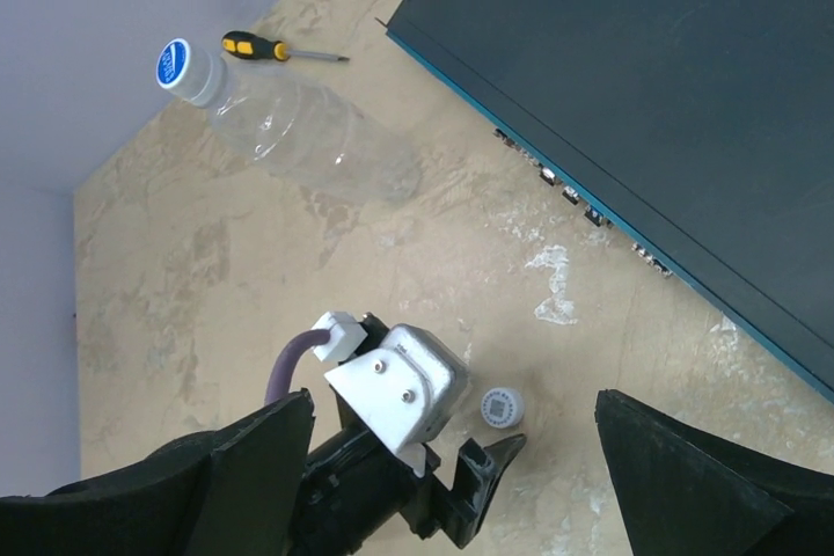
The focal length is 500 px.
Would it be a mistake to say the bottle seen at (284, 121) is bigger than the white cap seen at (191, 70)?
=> no
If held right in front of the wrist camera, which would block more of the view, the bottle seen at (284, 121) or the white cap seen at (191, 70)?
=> the bottle
